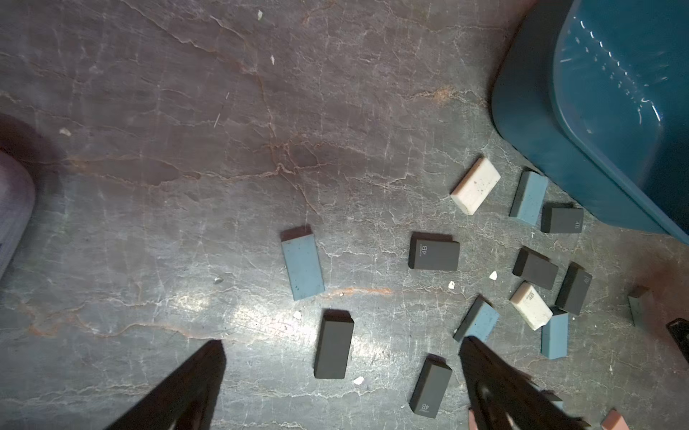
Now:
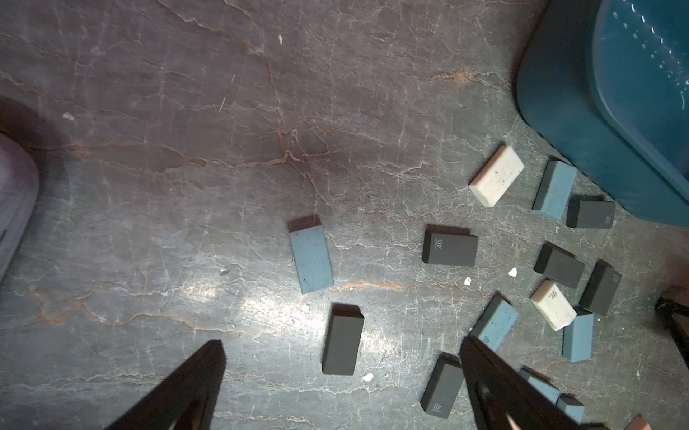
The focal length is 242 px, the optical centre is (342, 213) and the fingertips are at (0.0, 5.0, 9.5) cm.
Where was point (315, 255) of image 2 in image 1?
[306, 263]
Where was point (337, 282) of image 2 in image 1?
[328, 288]
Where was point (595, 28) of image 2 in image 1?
[556, 51]
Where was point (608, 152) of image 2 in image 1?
[572, 164]
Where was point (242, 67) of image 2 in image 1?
[235, 85]
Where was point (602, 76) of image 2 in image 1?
[563, 97]
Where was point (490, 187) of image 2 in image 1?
[470, 196]
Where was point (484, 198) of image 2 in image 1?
[465, 206]
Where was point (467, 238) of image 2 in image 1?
[449, 244]
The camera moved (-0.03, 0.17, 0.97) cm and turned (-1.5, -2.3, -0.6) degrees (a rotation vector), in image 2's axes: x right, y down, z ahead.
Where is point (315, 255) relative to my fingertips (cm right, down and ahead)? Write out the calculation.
Match in image 1: (306, 263)
Lens distortion: small
Corrected for the turn = (306, 263) rotated by (1.5, 2.3, 0.6) degrees = (316, 256)
Disparity in x = 316 - 315 = 1 px, too small to triangulate
Depth ≈ 17.3 cm
Right of the camera ≈ -1.9 cm
Down from the camera ≈ 2.8 cm
Offset = (right, down, depth) - fingertips = (-1.9, 2.8, 17.3) - (0.0, 5.0, 9.5) = (-1.9, -2.2, 7.8) cm
If I closed now, would that point be between the fingertips? no
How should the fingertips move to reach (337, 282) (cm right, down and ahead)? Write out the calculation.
Match in image 1: (328, 288)
Lens distortion: small
Corrected for the turn = (328, 288) rotated by (1.5, 2.3, 0.6) degrees = (337, 281)
Disparity in y = 281 - 282 = -1 px, too small to triangulate
Depth ≈ 19.1 cm
Right of the camera ≈ -0.3 cm
Down from the camera ≈ 5.1 cm
Offset = (right, down, depth) - fingertips = (-0.3, 5.1, 19.1) - (0.0, 5.0, 9.5) = (-0.3, 0.1, 9.6) cm
If I closed now, would that point be between the fingertips? no
